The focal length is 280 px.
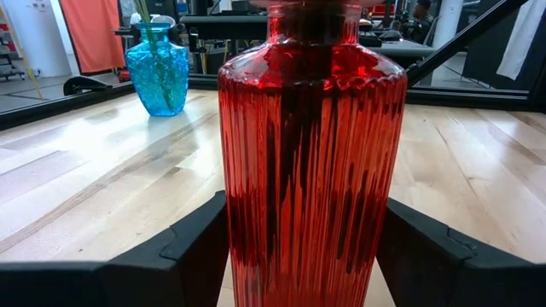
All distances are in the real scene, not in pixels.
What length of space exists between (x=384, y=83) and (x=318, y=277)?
5.5 cm

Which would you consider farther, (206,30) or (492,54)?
(492,54)

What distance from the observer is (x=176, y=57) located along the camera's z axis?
39.2 centimetres

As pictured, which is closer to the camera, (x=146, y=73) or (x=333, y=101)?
(x=333, y=101)

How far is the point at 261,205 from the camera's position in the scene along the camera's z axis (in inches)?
2.93

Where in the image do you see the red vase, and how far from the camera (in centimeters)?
[311, 153], 6.5 centimeters

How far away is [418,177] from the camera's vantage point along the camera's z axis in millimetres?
248

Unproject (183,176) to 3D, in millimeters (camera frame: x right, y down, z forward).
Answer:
(-82, 18, 249)

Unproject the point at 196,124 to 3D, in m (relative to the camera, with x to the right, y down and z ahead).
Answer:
(-0.109, -0.044, 0.382)

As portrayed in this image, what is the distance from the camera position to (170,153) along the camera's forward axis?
0.293 m

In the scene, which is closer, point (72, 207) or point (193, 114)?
point (72, 207)

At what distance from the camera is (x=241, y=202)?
8.0cm

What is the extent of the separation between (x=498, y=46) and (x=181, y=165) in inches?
174.45

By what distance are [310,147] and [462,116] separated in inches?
17.85

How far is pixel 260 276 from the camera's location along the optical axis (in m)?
0.083

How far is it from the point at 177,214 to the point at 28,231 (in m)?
0.095

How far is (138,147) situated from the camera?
1.015 ft

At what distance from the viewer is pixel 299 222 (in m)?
0.072
